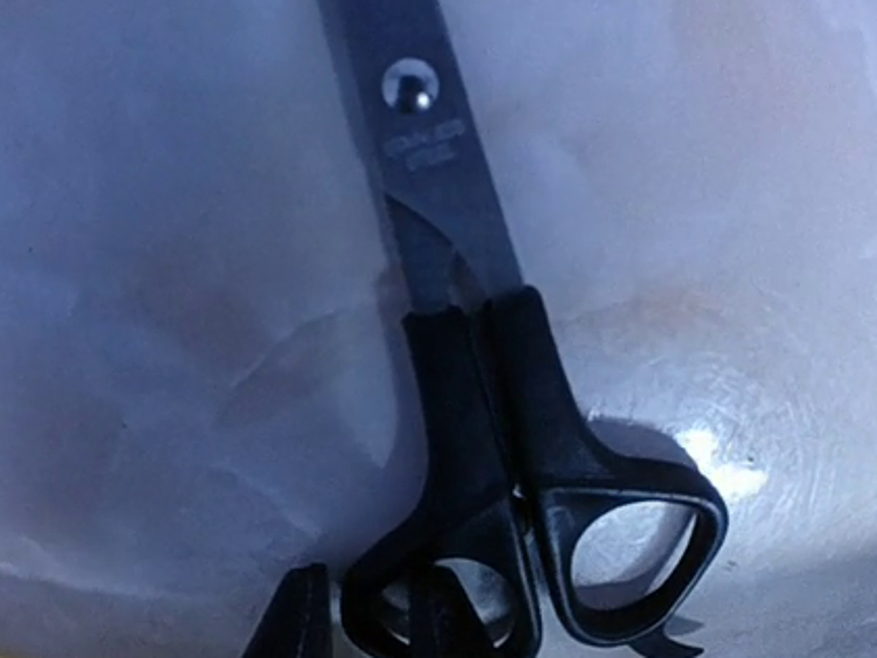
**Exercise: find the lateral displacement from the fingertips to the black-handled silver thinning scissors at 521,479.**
1.9 cm right

